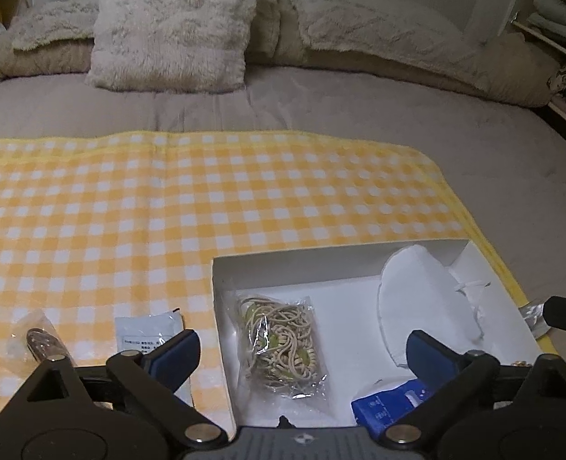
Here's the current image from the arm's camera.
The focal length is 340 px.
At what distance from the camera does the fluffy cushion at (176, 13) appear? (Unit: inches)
21.7
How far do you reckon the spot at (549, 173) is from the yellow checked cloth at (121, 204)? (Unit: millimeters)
1013
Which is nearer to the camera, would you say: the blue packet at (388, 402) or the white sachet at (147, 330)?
blue packet
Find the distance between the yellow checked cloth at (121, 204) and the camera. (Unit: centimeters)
39.2
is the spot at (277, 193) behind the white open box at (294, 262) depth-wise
Yes
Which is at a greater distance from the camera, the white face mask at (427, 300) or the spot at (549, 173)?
spot at (549, 173)
